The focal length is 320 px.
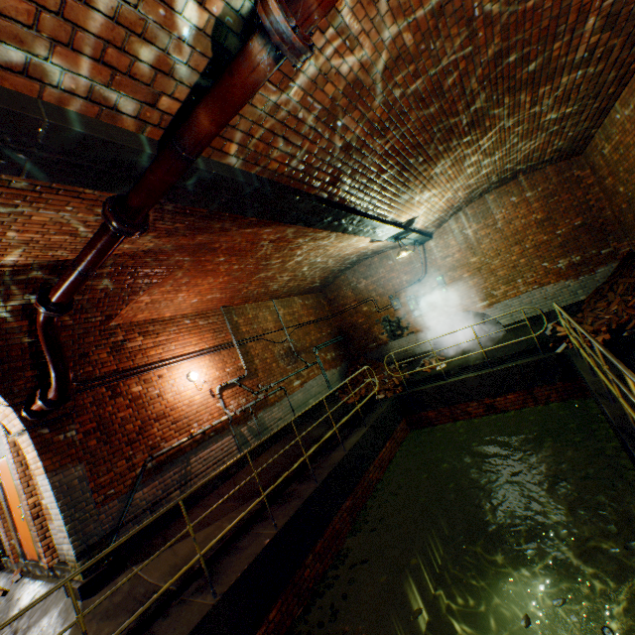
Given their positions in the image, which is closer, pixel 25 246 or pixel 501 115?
pixel 25 246

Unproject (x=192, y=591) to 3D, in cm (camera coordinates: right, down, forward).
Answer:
(-171, 378, 437)

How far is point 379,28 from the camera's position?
272cm

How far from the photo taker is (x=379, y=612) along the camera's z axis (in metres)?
6.17

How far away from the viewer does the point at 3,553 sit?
7.61 metres

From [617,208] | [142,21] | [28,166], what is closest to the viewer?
[142,21]

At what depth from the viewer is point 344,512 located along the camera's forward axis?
645 centimetres

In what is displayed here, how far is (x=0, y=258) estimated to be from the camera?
363 centimetres

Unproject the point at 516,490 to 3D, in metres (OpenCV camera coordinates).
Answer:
(5.50, 4.79, 8.78)

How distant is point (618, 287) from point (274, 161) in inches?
370

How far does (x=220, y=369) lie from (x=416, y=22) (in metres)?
7.42

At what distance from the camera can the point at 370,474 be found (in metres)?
7.62

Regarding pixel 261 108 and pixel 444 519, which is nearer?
pixel 261 108

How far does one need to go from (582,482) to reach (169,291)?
10.9m

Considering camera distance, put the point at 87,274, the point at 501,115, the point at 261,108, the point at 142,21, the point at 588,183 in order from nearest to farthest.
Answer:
1. the point at 142,21
2. the point at 261,108
3. the point at 87,274
4. the point at 501,115
5. the point at 588,183

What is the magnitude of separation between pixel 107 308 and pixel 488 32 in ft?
20.8

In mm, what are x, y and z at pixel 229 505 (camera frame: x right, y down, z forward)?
(-1735, 3715, 6273)

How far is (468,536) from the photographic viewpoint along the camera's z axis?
30.8 feet

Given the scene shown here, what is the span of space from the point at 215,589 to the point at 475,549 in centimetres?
824

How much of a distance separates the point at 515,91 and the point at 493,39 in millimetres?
1614

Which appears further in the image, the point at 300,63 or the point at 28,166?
the point at 28,166

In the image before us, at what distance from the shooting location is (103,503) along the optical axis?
5.31 m

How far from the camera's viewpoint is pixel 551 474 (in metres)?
8.30
